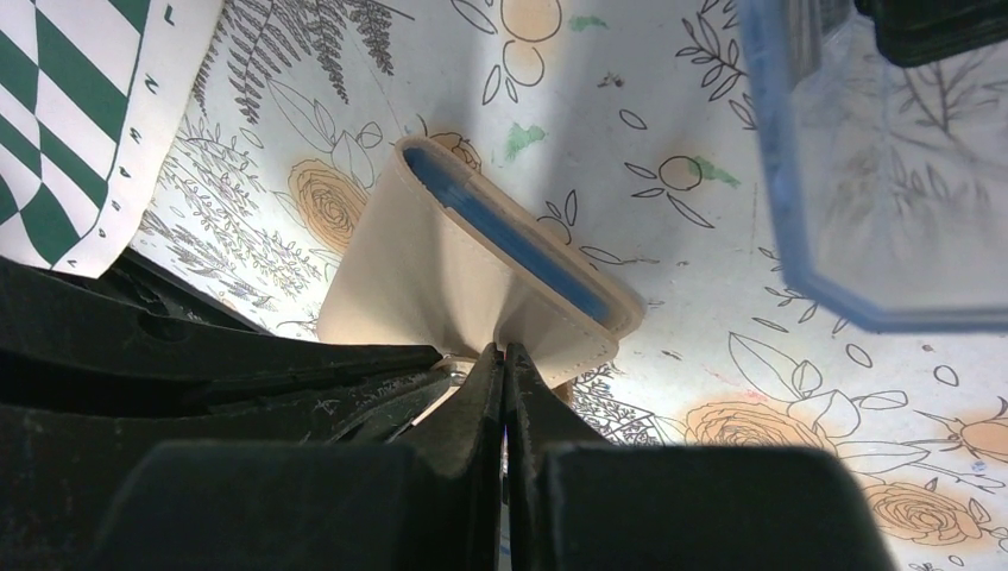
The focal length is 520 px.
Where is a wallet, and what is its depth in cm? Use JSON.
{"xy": [460, 278], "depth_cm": 13.9}
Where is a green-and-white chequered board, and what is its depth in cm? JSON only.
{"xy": [99, 56], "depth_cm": 17.2}
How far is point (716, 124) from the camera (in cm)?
9.5
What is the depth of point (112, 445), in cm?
6.8
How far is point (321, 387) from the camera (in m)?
0.117
